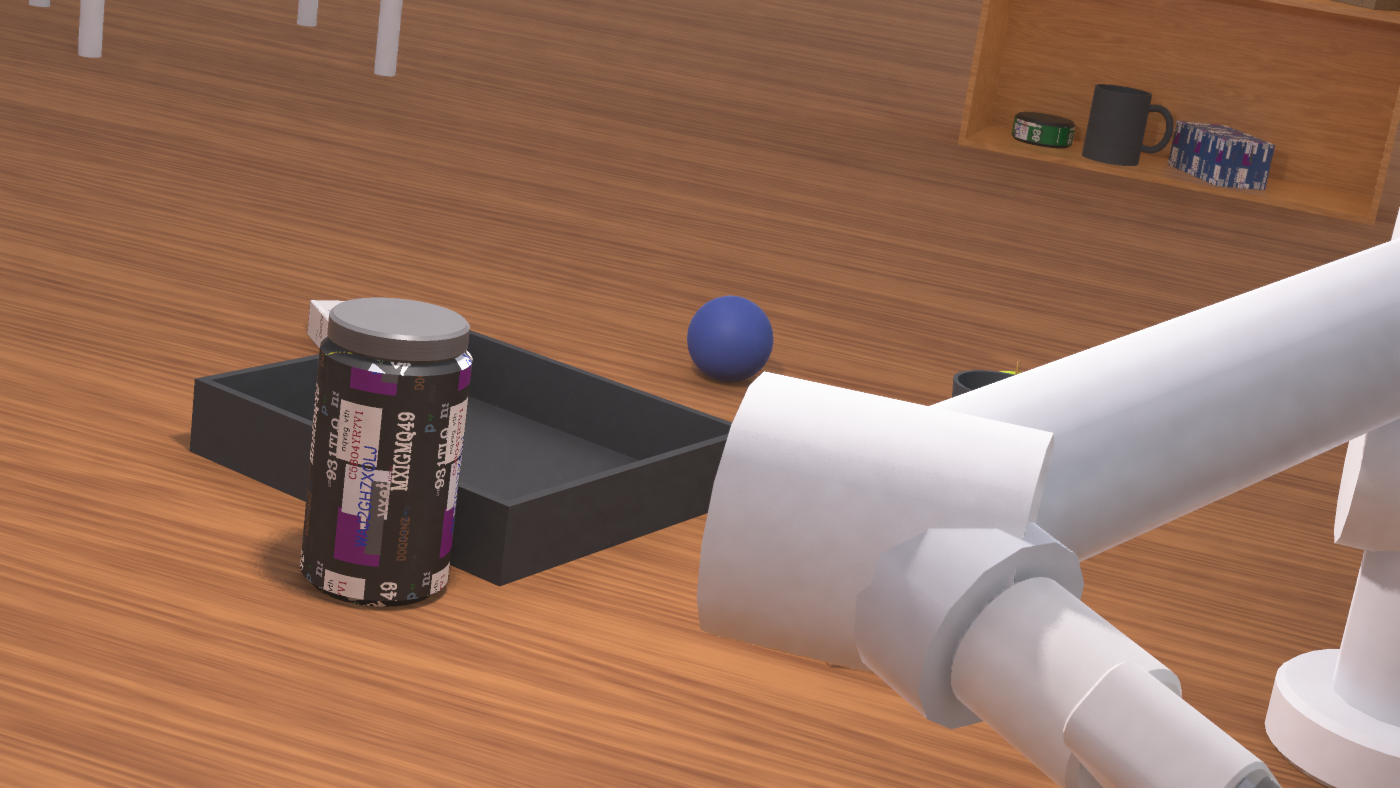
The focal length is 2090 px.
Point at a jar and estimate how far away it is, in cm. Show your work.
Location: (386, 451)
Opposite edges: (373, 605), (400, 299)
Apparent size = √((400 - 373)² + (605 - 299)²) = 307 px
Real size ≈ 16.4 cm
Distance = focal length · real size / apparent size = 2090 · 16.4 / 307 = 111.6 cm
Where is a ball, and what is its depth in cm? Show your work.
Location: (730, 339)
Opposite edges: (699, 369), (760, 308)
Apparent size = √((760 - 699)² + (369 - 308)²) = 86 px
Real size ≈ 6.5 cm
Distance = focal length · real size / apparent size = 2090 · 6.5 / 86 = 158.0 cm
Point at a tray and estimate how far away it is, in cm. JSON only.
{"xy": [503, 454], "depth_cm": 137.7}
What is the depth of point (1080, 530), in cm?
82.4
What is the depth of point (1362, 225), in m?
2.695
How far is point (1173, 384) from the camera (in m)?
0.864
